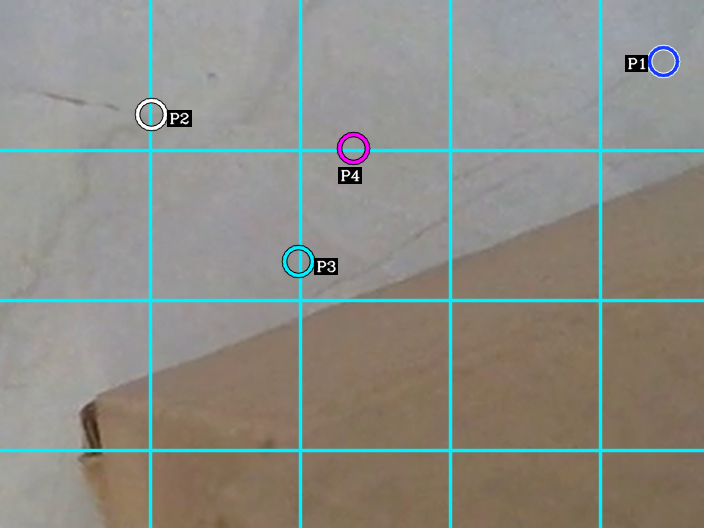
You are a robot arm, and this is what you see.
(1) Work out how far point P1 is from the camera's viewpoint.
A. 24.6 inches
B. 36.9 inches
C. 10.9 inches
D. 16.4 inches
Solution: C
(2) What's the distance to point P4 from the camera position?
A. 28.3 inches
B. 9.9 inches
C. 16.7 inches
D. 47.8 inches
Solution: B
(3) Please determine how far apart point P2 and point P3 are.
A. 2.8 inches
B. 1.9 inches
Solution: B
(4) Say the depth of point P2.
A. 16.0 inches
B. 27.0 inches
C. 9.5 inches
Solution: C
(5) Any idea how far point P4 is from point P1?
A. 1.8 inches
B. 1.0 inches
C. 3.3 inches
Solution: C
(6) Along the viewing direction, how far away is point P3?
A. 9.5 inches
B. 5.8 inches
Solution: A
